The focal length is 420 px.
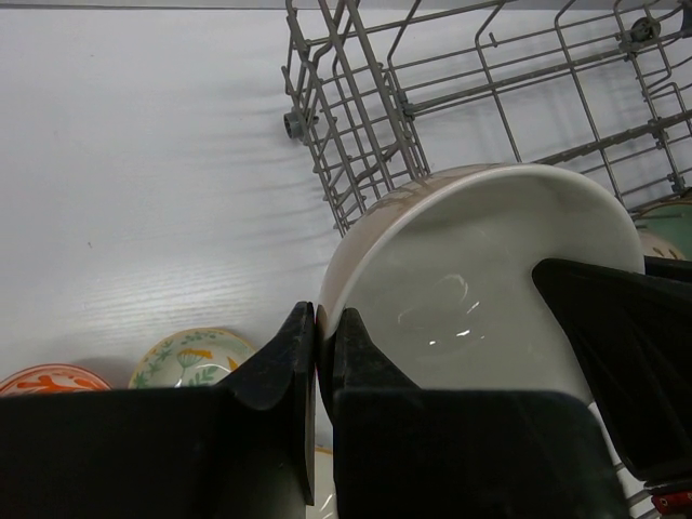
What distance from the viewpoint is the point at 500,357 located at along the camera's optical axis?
0.182 m

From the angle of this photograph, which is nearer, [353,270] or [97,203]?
[353,270]

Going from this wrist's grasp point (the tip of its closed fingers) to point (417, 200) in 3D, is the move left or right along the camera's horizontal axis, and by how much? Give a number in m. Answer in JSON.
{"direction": "right", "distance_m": 0.025}

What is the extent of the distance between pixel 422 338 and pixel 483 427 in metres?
0.152

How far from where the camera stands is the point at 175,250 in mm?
421

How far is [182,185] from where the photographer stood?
0.428 m

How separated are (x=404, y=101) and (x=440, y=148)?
71mm

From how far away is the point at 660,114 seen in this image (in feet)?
1.717

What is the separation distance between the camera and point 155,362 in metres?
0.369

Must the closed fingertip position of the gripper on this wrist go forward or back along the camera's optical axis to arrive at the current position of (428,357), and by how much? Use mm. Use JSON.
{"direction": "forward", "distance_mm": 33}

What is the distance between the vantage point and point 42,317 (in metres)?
0.392

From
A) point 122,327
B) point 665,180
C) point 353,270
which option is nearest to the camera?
point 353,270

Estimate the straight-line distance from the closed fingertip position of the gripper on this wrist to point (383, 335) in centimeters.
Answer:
3.3

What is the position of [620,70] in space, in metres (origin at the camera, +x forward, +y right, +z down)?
(0.535, 0.347, -0.249)

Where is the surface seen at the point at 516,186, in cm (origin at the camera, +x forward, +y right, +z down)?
(13.9, 5.5, -2.6)

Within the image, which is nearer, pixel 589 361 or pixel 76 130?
pixel 589 361

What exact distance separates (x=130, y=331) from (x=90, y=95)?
24.0 cm

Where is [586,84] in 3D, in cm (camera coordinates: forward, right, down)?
(52.7, 29.9, -22.8)

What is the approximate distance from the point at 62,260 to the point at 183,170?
0.143 meters

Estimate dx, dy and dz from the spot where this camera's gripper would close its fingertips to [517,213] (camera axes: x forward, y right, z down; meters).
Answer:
(0.008, 0.069, -0.036)

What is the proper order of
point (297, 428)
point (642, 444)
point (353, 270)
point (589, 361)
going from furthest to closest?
point (589, 361), point (642, 444), point (353, 270), point (297, 428)

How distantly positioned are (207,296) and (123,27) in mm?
293

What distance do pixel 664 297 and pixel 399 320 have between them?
0.090 meters

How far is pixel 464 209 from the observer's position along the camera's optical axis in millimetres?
159

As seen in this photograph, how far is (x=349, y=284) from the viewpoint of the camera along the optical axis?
11.3 centimetres

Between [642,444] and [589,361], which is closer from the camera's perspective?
[642,444]

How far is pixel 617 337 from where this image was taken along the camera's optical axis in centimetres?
14.5
